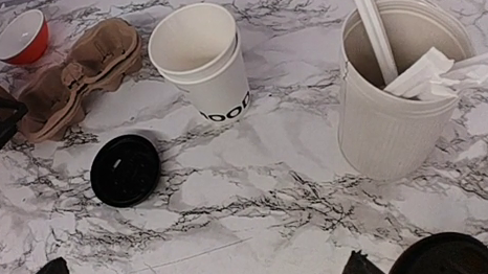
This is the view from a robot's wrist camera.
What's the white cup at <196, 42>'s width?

7.5 cm

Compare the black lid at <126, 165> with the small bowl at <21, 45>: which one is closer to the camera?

the black lid

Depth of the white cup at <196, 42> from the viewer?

36.8 cm

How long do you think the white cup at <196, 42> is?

12.8 cm

